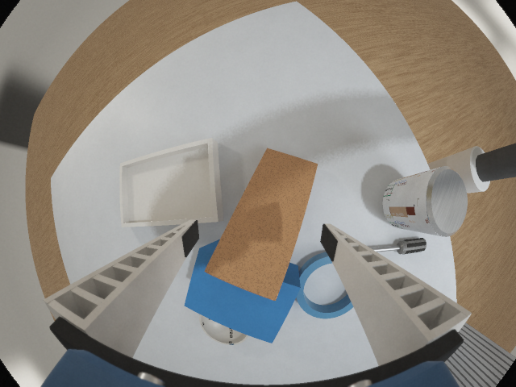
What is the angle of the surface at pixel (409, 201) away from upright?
about 0 degrees

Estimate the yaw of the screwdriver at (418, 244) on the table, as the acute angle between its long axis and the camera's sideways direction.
about 1 degree

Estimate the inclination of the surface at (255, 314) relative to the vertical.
about 90 degrees

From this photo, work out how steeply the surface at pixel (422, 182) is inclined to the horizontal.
about 90 degrees

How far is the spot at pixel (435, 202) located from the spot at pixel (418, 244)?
about 4.6 inches

